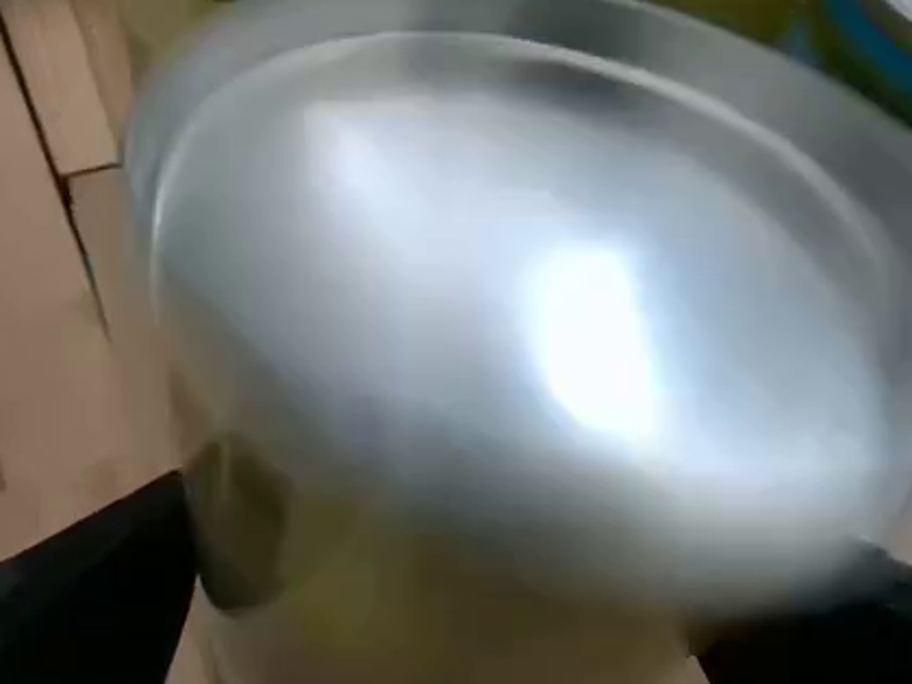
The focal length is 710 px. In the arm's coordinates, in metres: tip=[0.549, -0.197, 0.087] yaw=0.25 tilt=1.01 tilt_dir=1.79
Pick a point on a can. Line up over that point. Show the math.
Can: at (550, 370)
Going straight down, the gripper lands at: (436, 492)
Offset right in the image ≈ 0.009 m
Offset up in the image ≈ -0.002 m
Image right, in the arm's axes = (cos(yaw), sin(yaw)) = (cos(0.25), sin(0.25)) = (0.969, 0.247)
Image up, in the arm's axes = (-sin(yaw), cos(yaw)) = (-0.247, 0.969)
Move = offset right × image right + offset up × image up = 0.009 × (0.969, 0.247) + (-0.002) × (-0.247, 0.969) = (0.009, 0.000) m
Target = tip + move = (0.549, -0.197) + (0.009, 0.000) = (0.558, -0.197) m
Distance to move = √(0.009² + 0.000²) = 0.009 m
Already lined up (within 0.02 m)? 0.009 < 0.02, so yes
